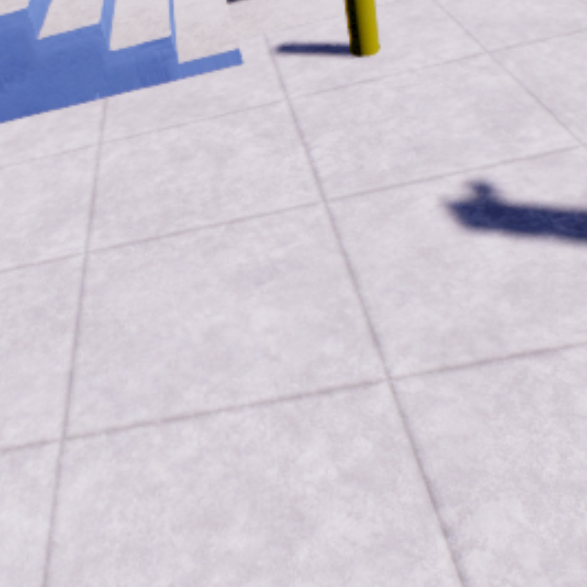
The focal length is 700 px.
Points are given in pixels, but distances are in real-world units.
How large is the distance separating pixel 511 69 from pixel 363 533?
10.7ft

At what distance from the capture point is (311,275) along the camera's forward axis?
3.53 meters

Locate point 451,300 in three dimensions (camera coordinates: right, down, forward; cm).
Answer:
(66, 0, 331)

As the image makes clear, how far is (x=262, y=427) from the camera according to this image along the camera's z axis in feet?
9.66

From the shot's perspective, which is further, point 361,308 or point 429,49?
point 429,49

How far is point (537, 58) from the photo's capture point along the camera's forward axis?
4717 mm

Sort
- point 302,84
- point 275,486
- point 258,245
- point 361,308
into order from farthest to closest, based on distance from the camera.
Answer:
point 302,84
point 258,245
point 361,308
point 275,486

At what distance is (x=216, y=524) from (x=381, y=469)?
0.62m

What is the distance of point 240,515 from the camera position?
8.83 ft

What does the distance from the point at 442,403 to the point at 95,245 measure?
2.08m

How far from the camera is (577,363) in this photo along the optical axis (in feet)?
9.83

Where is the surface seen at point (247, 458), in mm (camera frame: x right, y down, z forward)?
(-203, 606, 2854)

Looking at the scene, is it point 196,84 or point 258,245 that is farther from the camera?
point 196,84

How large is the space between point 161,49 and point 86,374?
2.97m

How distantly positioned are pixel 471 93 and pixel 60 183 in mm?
2712

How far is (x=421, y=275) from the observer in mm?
3437

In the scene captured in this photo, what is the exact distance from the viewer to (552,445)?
9.08 ft

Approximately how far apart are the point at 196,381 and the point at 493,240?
1.54 meters

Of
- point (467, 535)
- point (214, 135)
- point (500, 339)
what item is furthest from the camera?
point (214, 135)

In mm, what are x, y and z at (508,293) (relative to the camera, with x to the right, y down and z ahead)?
(889, -36, 3295)

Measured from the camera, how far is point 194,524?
2.68m

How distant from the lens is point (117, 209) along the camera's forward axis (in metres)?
4.18

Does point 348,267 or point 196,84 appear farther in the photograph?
point 196,84
